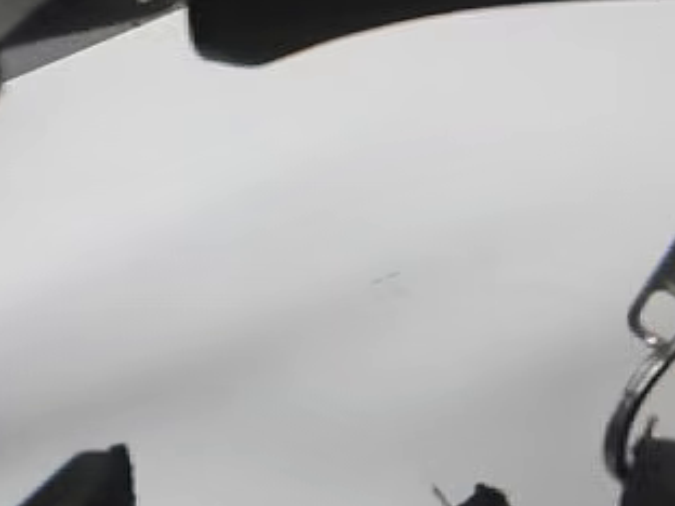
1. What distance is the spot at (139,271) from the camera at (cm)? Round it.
roughly 52 centimetres
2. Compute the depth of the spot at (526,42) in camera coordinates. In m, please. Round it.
roughly 0.54 metres
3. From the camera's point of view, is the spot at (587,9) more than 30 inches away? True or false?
false
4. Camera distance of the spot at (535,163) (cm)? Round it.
roughly 48 centimetres
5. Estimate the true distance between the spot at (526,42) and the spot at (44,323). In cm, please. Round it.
roughly 28 centimetres
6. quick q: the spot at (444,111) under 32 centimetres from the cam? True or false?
false
